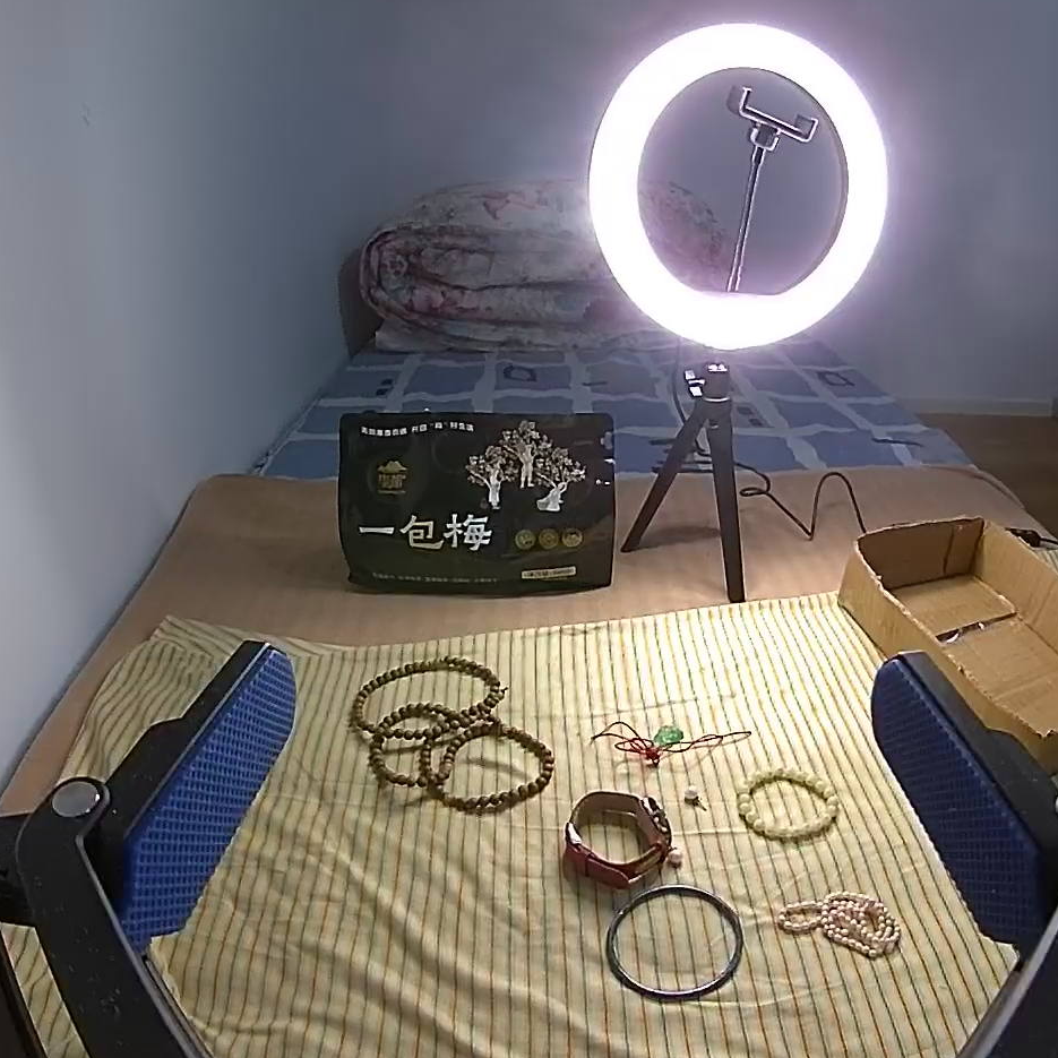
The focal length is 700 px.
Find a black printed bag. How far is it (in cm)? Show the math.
Pixel: (478, 501)
Edge pixels: (337, 501), (615, 505)
Size in the image = √((615 − 337)² + (505 − 501)²) = 278 px
Real size ≈ 23.9 cm
Distance from the camera = focal length × real size ÷ size in the image = 700 × 23.9 ÷ 278 = 60.2 cm
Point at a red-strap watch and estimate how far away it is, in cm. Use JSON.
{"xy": [616, 841], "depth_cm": 36.2}
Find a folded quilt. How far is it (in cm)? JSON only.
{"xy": [487, 271], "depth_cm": 130.0}
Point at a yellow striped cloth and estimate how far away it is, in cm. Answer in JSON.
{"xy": [373, 961], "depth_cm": 27.8}
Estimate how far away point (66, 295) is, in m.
0.450
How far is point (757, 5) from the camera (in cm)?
151.6
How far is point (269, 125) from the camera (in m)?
0.861
